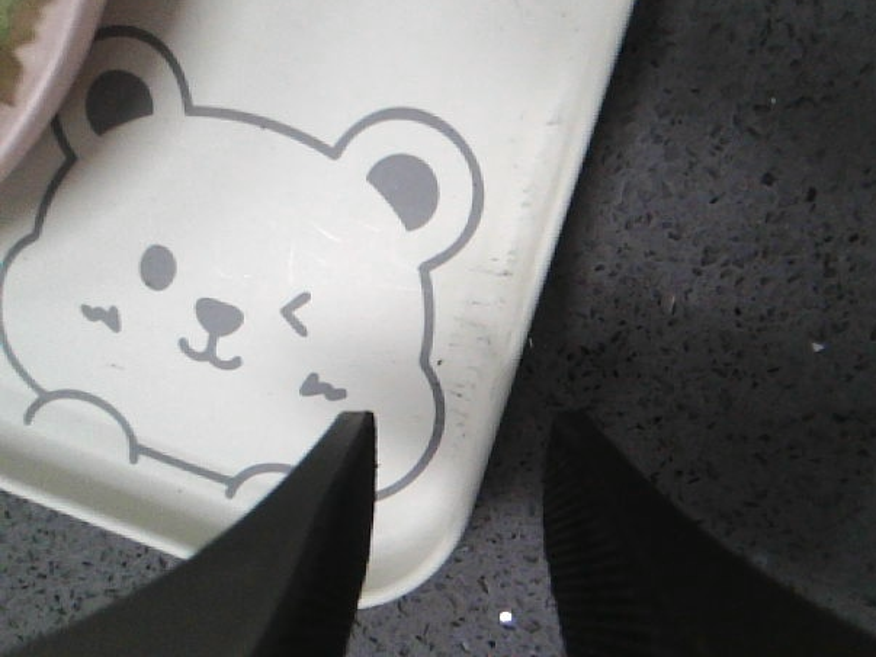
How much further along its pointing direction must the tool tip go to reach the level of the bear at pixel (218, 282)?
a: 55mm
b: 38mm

a

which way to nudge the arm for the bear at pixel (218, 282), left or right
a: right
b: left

b

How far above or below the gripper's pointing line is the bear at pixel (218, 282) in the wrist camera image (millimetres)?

11mm up.

